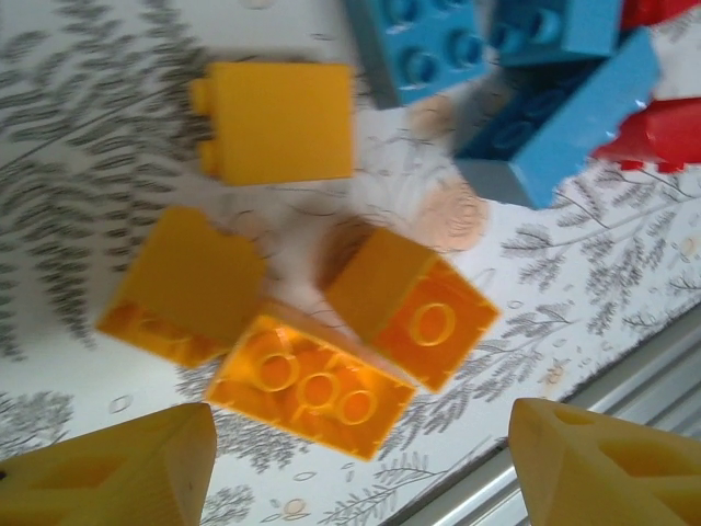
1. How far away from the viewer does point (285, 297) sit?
146 mm
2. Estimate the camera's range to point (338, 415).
142 mm
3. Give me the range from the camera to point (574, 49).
124 mm
